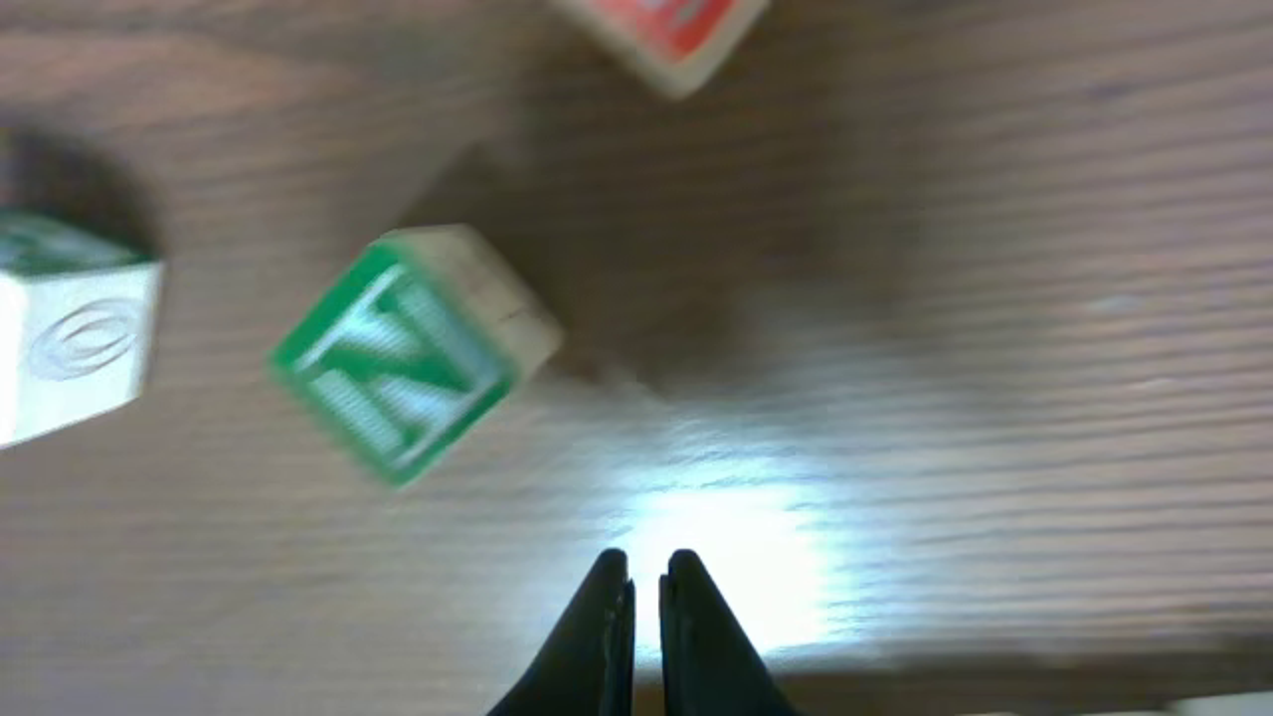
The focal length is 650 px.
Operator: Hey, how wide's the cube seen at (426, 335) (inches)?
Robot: Around 1.5 inches across.
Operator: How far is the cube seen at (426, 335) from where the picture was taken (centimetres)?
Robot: Its depth is about 9.2 centimetres.
